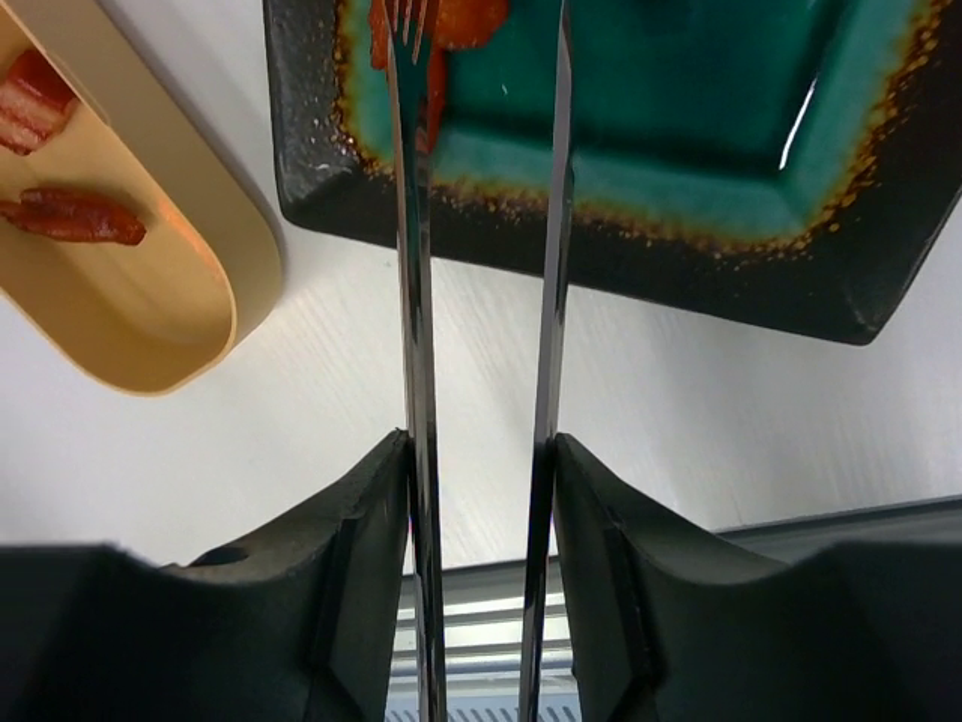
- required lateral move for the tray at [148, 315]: Left
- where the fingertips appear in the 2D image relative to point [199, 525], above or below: Above
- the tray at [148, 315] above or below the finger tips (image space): Above
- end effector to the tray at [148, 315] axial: 11 cm
